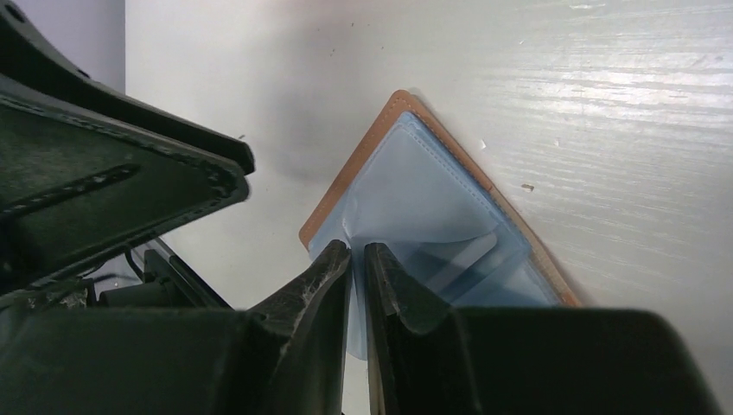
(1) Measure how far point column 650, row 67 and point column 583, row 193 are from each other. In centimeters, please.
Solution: about 4 cm
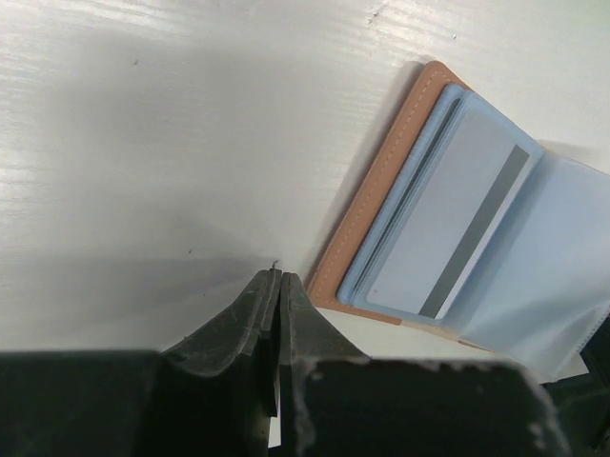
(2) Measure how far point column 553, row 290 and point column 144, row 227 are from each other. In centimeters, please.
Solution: about 19 cm
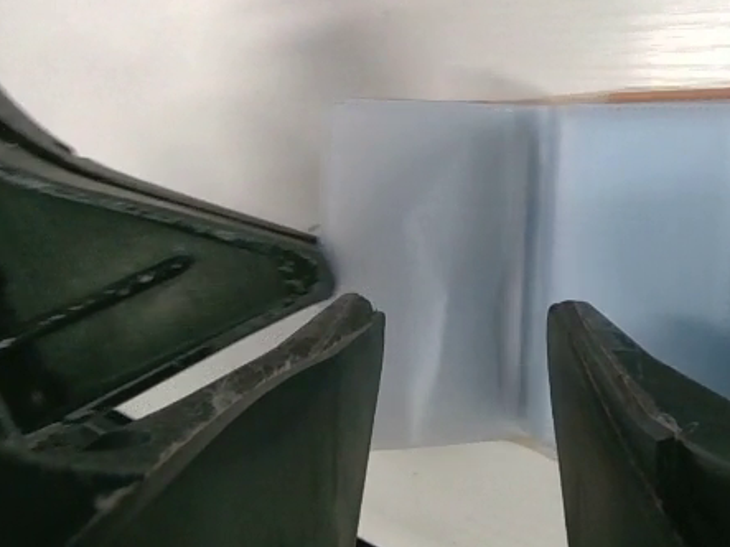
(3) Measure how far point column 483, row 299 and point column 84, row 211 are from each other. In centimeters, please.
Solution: about 10 cm
